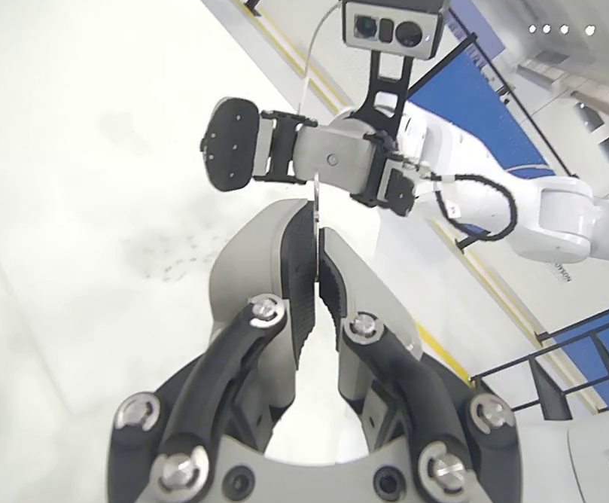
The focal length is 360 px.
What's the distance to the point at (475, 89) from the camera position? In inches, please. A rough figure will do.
115
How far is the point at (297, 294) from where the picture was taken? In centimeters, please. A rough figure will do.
11
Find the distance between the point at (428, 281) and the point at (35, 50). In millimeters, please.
2811
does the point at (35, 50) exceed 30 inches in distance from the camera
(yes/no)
no
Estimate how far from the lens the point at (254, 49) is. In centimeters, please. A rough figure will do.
264
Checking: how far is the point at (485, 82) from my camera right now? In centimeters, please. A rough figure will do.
286
